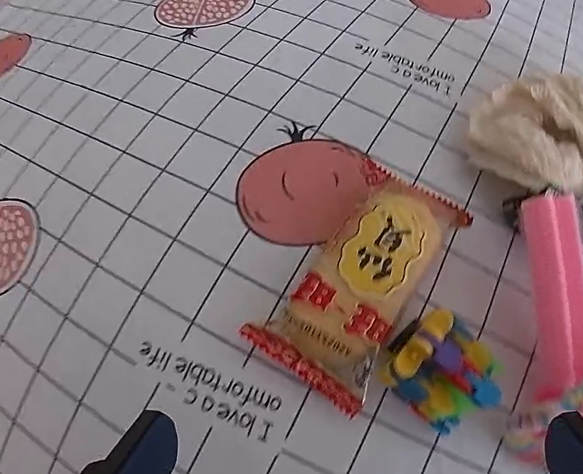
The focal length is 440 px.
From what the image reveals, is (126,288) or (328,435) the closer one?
(328,435)

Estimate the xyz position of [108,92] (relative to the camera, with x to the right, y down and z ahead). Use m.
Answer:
(-0.112, -0.088, 0.238)

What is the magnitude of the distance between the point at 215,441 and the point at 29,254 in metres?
0.13

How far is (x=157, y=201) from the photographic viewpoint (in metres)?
0.20

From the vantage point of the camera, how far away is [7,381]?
0.17 metres

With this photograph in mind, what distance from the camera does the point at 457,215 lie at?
201 mm

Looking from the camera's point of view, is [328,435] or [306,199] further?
[306,199]

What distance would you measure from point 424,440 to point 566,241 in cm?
11.0

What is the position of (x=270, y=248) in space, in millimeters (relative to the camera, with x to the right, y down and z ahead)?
(-9, 5, 193)

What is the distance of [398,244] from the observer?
179mm

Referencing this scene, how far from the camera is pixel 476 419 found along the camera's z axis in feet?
0.52

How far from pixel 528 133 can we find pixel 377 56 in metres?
0.10

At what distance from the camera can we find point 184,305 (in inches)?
7.17

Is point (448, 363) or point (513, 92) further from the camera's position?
point (513, 92)

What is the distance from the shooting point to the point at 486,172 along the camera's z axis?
0.698 feet

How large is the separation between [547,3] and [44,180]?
40.3 cm

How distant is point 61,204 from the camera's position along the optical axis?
20.6cm

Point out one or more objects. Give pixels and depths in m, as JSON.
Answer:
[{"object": "pink comb", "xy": [557, 271], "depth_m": 0.168}, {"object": "multicolour block toy", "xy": [446, 371], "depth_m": 0.159}, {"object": "snack packet", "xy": [368, 278], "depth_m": 0.174}]
